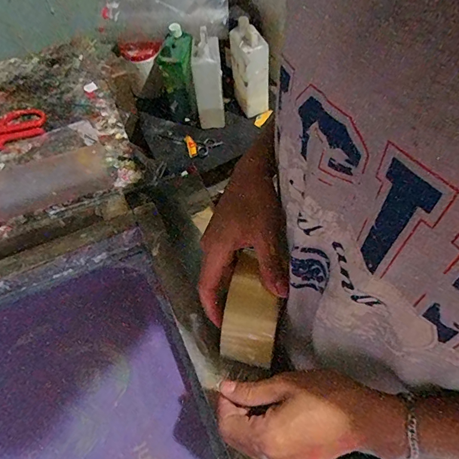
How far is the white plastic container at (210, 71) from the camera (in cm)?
89.8
